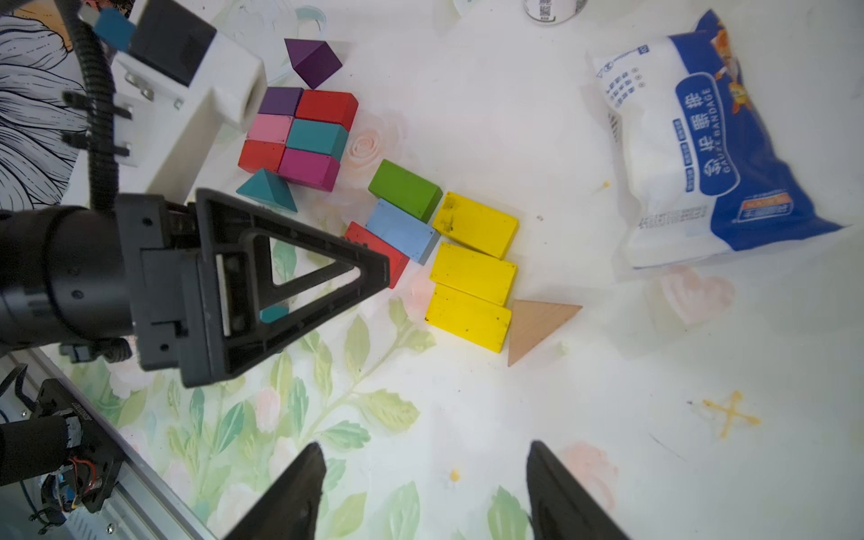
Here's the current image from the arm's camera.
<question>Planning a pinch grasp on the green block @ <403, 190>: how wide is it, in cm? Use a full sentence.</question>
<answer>Side to side, the width of the green block @ <403, 190> is about 3.0 cm.</answer>
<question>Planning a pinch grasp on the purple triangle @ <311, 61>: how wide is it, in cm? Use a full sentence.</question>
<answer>Side to side, the width of the purple triangle @ <311, 61> is about 4.2 cm.</answer>
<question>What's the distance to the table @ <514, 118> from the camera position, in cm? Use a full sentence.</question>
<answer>Along the camera's viewing axis, the table @ <514, 118> is 24.6 cm out.</answer>
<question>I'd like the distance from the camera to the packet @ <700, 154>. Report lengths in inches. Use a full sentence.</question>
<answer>The distance between the lens and the packet @ <700, 154> is 6.7 in.</answer>
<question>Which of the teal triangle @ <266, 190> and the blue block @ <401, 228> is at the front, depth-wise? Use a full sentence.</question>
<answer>Looking at the teal triangle @ <266, 190> and the blue block @ <401, 228>, what sits nearer the lens is the blue block.</answer>
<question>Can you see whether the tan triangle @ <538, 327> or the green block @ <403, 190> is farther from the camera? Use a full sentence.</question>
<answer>Between the tan triangle @ <538, 327> and the green block @ <403, 190>, the object deeper in the scene is the green block.</answer>
